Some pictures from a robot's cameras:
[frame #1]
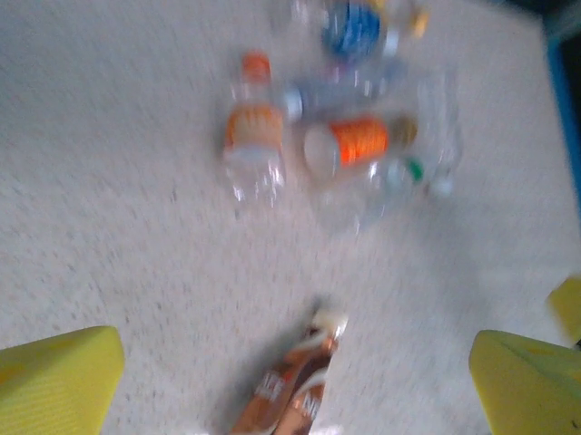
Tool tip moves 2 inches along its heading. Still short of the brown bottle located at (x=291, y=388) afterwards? yes
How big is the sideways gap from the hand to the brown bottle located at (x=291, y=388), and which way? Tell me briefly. Approximately 0.1 inches left.
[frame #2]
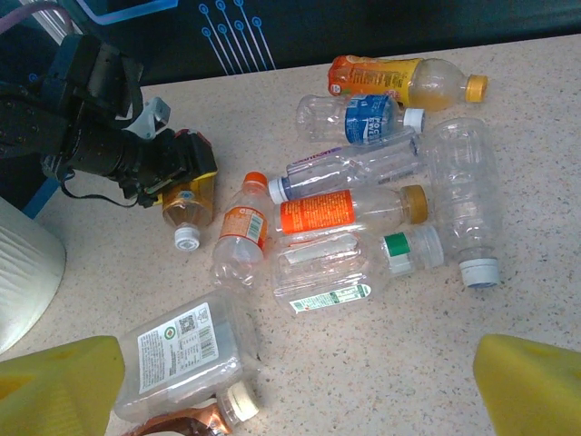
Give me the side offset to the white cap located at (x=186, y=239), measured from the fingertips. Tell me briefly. Close to 5.3 inches left.
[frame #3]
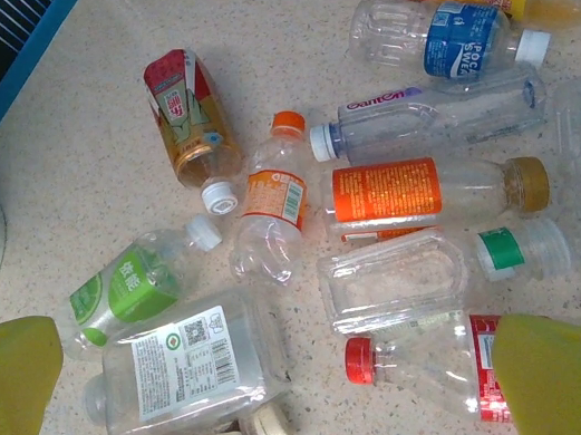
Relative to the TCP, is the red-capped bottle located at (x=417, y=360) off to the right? yes
